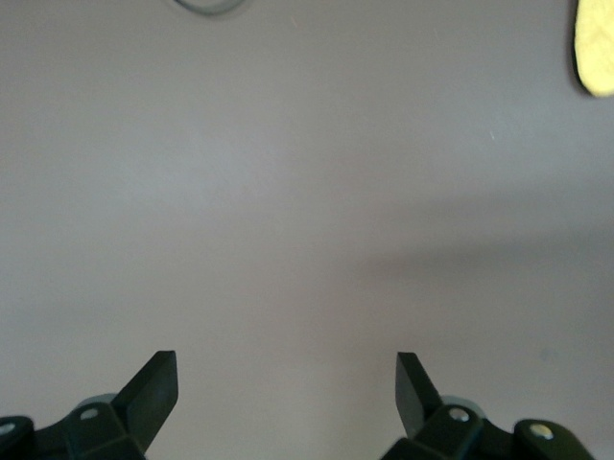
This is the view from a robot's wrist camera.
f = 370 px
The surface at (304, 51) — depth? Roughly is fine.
About 23in.
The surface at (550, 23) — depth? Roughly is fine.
About 22in.
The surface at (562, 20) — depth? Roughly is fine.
About 22in.
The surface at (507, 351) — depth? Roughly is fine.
About 25in.
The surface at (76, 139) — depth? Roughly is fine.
About 24in.
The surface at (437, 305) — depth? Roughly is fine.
About 24in.
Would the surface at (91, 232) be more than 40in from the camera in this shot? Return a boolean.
False
